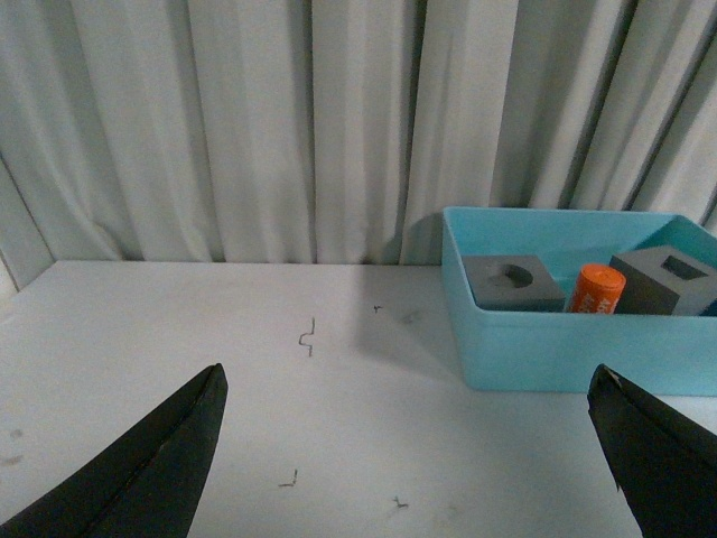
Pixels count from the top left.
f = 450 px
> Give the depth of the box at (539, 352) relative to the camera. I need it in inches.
16.3 inches
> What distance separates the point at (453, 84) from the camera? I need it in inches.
19.7 inches
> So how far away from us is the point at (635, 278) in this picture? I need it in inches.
19.3 inches
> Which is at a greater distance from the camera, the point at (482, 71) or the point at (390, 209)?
the point at (390, 209)
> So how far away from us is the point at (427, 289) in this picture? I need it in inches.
23.7 inches
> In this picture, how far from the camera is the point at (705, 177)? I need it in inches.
22.5 inches
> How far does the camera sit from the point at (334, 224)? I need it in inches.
24.3 inches
